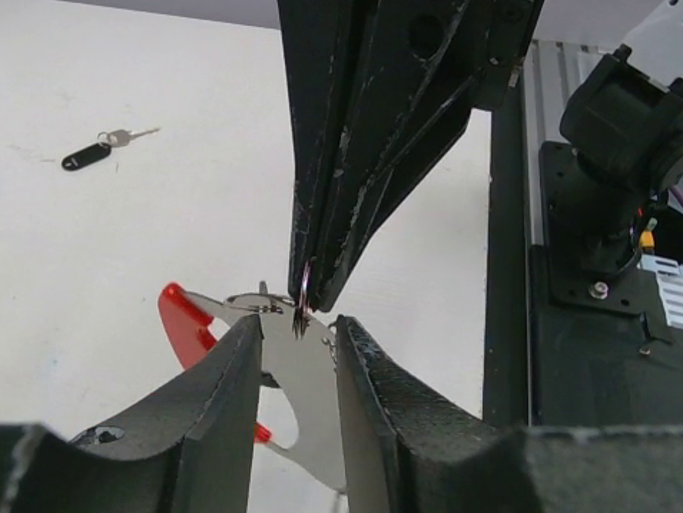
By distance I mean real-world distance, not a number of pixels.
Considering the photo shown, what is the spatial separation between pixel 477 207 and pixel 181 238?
26.3 centimetres

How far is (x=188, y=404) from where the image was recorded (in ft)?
0.281

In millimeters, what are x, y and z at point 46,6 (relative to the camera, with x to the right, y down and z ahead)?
(-381, -323, 699)

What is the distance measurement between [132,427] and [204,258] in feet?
1.273

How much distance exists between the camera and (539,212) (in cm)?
51.1

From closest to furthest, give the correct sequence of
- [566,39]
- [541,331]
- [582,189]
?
[541,331]
[582,189]
[566,39]

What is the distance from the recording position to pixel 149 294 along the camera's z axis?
0.426 meters

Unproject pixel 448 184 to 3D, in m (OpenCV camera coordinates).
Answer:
(0.099, -0.067, 0.531)

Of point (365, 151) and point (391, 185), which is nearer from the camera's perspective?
point (365, 151)

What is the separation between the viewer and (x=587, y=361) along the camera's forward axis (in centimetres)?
41.5

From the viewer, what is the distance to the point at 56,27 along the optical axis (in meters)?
0.668

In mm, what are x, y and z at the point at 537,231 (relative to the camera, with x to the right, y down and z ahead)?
(168, -22, 496)

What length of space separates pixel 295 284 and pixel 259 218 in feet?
1.096

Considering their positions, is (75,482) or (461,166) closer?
(75,482)

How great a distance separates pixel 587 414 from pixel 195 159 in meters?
0.391

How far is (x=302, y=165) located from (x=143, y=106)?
494 mm

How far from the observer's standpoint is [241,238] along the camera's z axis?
18.50 inches

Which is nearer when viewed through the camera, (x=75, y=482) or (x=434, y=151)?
(x=75, y=482)

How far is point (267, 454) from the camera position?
353 millimetres

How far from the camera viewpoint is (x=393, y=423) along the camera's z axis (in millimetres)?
80

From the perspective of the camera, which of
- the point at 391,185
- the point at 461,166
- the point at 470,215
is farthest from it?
the point at 461,166

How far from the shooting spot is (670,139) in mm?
389

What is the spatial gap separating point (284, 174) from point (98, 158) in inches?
7.03
